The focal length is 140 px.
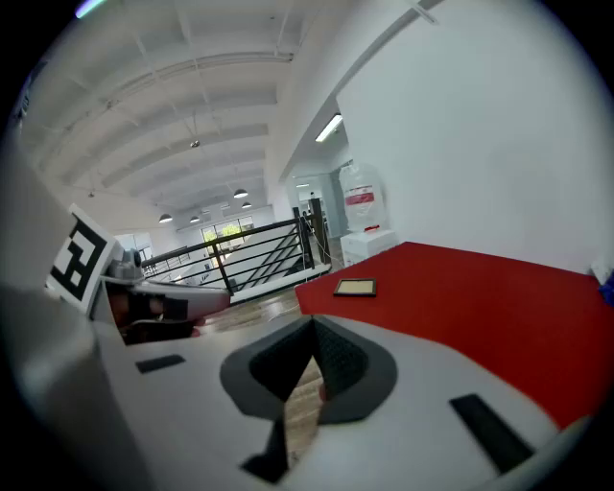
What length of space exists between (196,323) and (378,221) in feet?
3.259

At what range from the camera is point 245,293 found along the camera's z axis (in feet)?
7.417

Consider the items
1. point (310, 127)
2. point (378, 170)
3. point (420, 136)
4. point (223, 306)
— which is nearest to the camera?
point (223, 306)

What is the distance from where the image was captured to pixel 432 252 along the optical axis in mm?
639

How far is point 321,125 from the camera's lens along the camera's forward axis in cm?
164.6

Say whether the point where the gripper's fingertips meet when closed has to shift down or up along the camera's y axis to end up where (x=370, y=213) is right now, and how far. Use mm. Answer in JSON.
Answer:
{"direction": "up", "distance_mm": 250}

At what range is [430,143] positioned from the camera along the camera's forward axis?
549mm

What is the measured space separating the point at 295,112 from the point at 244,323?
310.6cm

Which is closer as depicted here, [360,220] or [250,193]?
[360,220]

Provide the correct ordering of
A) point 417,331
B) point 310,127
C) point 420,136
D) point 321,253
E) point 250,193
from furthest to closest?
point 250,193 > point 321,253 > point 310,127 > point 420,136 > point 417,331

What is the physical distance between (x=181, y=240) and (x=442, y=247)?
7.334 metres

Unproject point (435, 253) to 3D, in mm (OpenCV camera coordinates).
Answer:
(654, 48, 619)

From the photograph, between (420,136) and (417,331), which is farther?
(420,136)

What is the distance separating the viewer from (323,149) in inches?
160.67

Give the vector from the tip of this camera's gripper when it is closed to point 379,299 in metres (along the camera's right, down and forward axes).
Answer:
(0.240, 0.133, 0.337)

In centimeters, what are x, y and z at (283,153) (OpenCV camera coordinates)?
(-58.2, -197.9, 283.2)

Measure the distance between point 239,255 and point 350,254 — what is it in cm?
233.3

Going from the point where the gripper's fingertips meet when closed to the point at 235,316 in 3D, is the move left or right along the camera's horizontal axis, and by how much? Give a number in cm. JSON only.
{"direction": "left", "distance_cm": 105.7}

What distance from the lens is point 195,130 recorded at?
7.681 feet

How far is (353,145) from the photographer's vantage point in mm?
1089

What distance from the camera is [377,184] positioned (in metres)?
0.849

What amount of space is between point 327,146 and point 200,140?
3599mm

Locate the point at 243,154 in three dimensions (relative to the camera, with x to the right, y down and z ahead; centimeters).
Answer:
(-227.0, -304.2, 419.4)

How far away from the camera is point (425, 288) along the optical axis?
1.367 feet

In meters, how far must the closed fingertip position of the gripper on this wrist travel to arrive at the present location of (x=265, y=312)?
2.004

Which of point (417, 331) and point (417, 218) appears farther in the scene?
point (417, 218)

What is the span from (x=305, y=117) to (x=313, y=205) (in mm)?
1334
